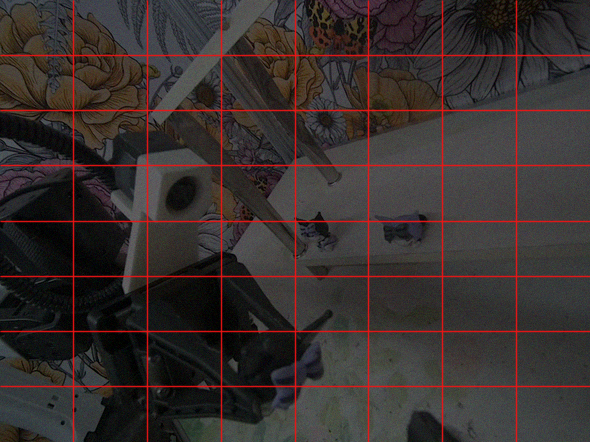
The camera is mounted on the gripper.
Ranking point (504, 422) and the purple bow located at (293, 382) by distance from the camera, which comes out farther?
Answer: Point (504, 422)
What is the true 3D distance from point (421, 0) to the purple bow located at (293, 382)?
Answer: About 615 mm
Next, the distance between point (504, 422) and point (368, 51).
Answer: About 627 mm
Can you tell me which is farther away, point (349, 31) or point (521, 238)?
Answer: Point (349, 31)
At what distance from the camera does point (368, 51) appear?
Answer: About 659 mm
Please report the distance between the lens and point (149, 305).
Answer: About 160 mm
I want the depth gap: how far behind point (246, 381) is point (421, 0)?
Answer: About 416 mm
